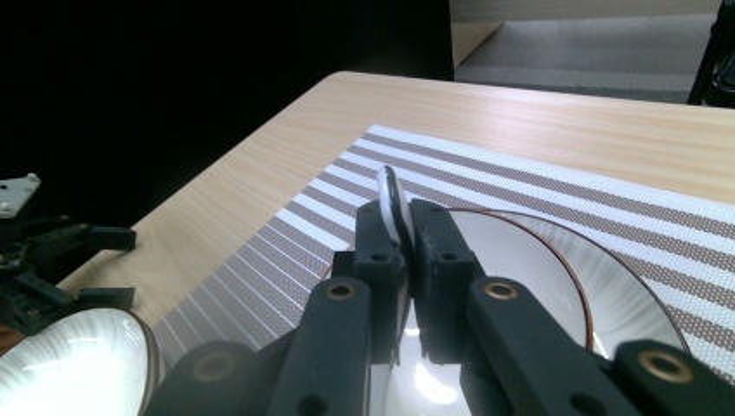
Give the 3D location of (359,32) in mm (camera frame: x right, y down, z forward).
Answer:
(-24, -675, 1438)

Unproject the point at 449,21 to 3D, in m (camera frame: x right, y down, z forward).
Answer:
(0.276, -0.613, 1.231)

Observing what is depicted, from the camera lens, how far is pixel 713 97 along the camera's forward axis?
0.649 m

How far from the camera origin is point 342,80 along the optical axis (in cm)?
52.9

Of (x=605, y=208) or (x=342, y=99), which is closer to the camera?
(x=605, y=208)

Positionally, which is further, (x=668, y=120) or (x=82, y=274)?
(x=82, y=274)

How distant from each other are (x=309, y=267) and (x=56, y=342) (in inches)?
7.86

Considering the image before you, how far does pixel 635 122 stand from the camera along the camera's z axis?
294 millimetres

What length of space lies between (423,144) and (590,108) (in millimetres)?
146

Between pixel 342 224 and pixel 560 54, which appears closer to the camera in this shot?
pixel 342 224

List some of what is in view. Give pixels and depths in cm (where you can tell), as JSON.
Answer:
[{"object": "white spoon", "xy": [392, 201]}, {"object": "white bowl", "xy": [553, 260], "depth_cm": 15.4}]

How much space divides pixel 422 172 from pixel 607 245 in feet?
0.503

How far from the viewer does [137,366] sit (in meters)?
0.256

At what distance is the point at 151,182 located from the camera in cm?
114.0

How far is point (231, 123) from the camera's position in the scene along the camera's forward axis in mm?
1266

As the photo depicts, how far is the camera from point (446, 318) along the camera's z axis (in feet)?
0.266

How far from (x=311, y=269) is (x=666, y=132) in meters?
0.286

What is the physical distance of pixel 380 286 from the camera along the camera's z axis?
78 millimetres
